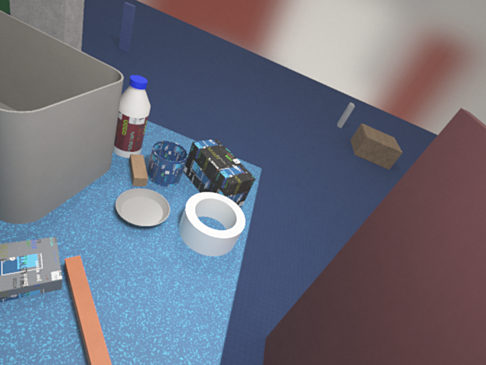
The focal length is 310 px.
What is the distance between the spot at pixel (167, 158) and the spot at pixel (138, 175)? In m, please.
0.09 metres

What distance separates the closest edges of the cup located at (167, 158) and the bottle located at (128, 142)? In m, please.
0.04 metres

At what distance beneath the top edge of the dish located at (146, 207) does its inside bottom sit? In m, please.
0.01 metres

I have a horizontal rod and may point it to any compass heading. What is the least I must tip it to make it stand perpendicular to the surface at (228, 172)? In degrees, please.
90 deg

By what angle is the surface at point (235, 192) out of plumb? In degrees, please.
0 deg

